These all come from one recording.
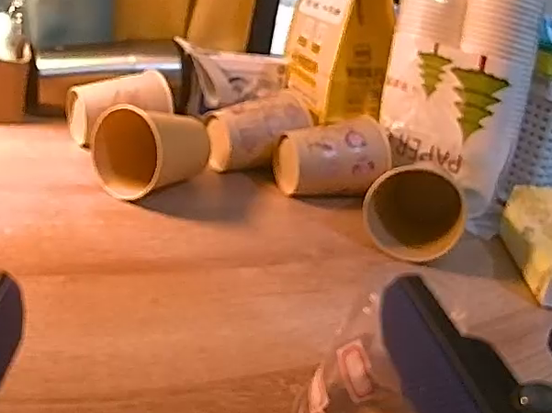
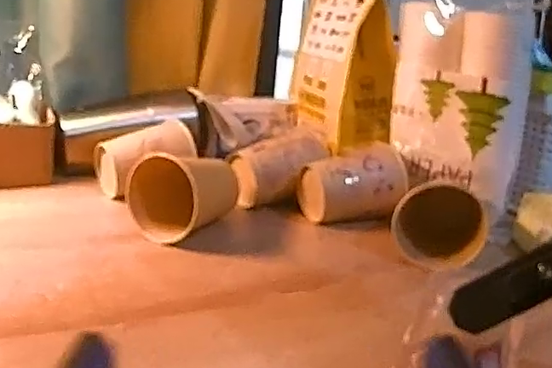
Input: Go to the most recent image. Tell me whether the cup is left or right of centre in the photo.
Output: right
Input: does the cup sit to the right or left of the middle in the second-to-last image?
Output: left
